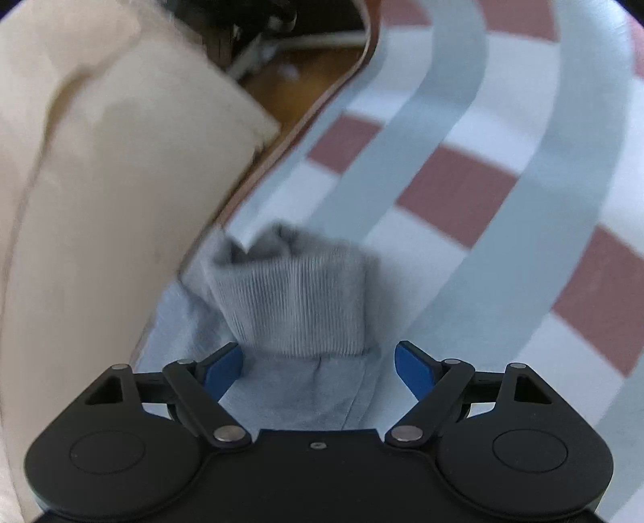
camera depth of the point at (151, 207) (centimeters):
29.5
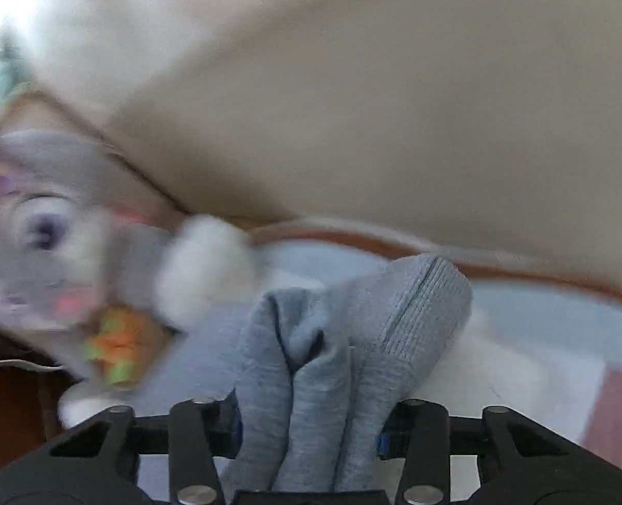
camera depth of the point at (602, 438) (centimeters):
15.3
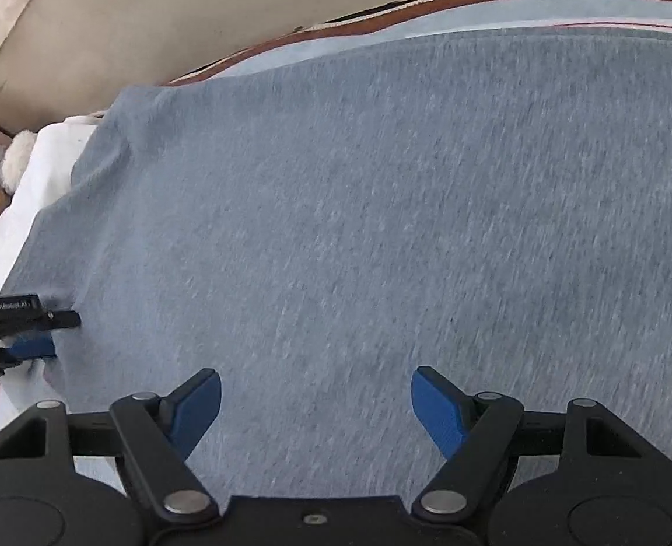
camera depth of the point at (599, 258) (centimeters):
14.0
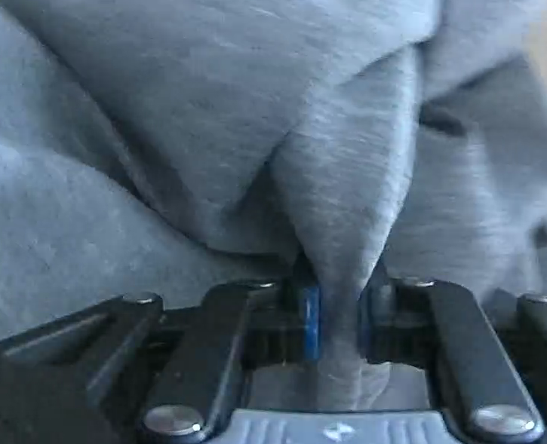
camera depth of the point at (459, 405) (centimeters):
6.9
